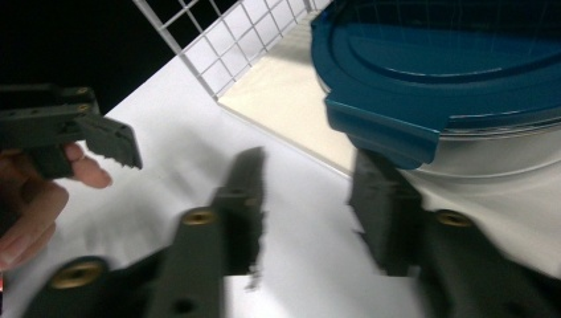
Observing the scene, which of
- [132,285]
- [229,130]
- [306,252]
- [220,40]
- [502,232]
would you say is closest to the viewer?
[132,285]

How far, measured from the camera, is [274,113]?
0.246 metres

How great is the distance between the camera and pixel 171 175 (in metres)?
0.277

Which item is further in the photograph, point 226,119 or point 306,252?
point 226,119

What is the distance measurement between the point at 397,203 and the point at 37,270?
0.341 meters

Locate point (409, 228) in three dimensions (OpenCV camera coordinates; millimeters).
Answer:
(34, 18, 75)

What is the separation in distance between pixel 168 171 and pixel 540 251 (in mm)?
273

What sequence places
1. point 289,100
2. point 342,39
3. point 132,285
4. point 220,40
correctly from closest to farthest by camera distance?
1. point 132,285
2. point 342,39
3. point 289,100
4. point 220,40

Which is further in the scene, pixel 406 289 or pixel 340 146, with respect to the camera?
pixel 340 146

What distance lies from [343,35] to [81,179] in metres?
0.183

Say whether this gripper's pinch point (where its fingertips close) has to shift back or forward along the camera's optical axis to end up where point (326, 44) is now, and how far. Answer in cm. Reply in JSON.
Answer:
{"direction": "forward", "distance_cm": 4.0}

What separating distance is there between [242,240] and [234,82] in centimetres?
27.7

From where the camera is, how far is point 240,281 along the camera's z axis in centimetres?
18.1

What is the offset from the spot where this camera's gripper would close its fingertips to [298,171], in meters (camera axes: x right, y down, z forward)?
(0.005, 0.003, 0.103)

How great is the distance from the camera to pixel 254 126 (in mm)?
269

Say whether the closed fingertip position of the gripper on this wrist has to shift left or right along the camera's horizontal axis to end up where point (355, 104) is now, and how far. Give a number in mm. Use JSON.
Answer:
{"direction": "right", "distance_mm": 22}

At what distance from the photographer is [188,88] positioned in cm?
37.0

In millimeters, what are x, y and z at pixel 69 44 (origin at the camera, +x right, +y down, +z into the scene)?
(-366, -198, 496)

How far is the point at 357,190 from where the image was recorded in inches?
3.92

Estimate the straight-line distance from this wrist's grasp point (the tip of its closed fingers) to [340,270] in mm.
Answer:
79

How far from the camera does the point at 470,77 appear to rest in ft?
0.339

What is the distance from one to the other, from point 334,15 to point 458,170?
111 millimetres

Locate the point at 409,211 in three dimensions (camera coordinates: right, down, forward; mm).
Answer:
(33, 13, 73)

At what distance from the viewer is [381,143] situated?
9.4 centimetres

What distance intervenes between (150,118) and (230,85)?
118 mm

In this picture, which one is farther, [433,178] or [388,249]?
[433,178]

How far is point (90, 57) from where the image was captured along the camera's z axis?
52.2 centimetres
